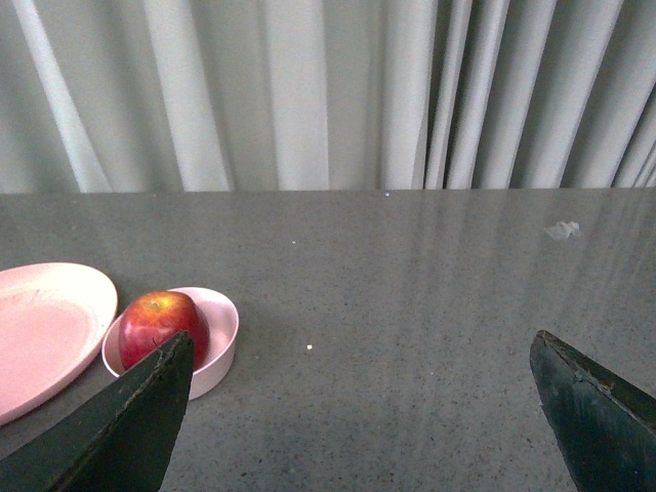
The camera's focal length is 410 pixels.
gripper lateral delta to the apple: 15.1 cm to the left
